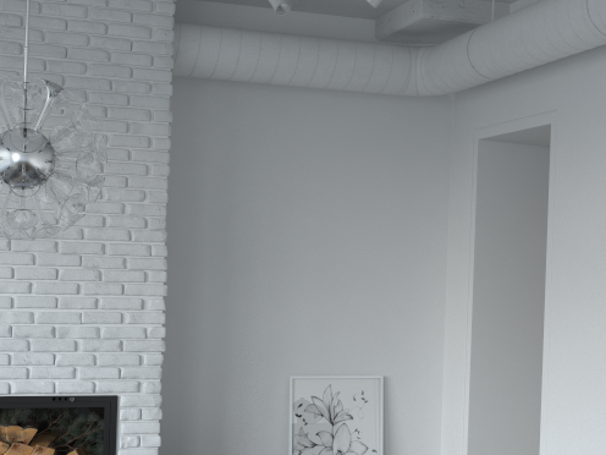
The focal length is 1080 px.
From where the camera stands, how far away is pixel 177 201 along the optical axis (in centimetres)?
678

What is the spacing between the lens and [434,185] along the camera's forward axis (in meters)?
7.27

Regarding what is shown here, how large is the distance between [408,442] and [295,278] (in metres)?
1.36

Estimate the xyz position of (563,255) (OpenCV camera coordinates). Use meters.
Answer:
(1.41, 0.15, 5.81)

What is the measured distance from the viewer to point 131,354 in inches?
241

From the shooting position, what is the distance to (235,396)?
6.86 metres

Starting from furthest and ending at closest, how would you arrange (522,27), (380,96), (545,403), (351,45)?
(380,96), (351,45), (545,403), (522,27)

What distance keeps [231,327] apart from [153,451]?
1.05 metres

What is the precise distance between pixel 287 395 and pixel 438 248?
1412 mm

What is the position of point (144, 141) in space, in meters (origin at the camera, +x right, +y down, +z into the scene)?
(-0.88, -0.48, 6.14)

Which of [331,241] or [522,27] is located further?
[331,241]

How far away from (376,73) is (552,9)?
5.51 feet

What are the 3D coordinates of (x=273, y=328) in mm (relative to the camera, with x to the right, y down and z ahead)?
(-190, 647, 6940)

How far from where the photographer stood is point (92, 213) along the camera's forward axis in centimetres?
607

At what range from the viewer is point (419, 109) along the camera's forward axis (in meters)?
7.25

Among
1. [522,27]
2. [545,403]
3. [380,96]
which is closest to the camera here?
[522,27]

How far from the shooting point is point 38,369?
5.96 metres

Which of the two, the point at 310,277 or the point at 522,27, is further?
the point at 310,277

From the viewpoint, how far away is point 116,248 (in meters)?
6.08

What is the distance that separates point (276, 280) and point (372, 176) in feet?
3.08

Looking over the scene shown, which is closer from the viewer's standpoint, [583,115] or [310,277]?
[583,115]

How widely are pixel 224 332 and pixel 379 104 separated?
71.1 inches

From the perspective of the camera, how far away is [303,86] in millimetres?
6672
